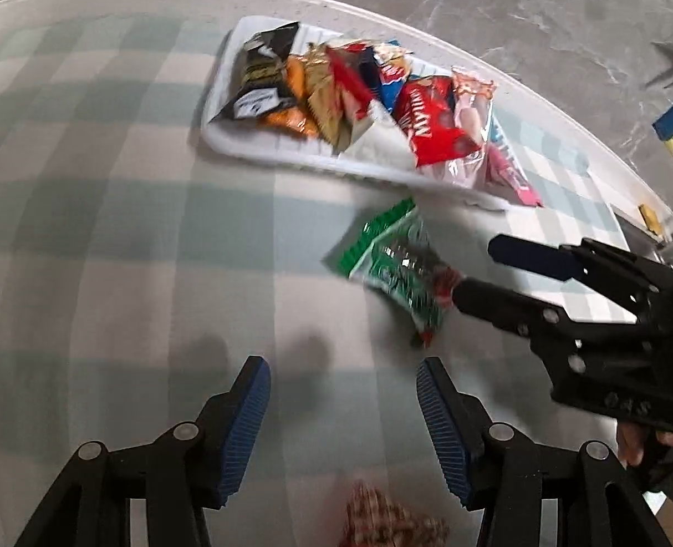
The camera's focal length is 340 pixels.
the spot at column 588, row 490-the spot at column 304, row 156 closer to camera: the spot at column 588, row 490
farther object (the spot at column 481, row 443 | the spot at column 162, row 239): the spot at column 162, row 239
the spot at column 577, row 325 distance from lens: 116 mm
the spot at column 417, row 546 depth estimate: 134 mm
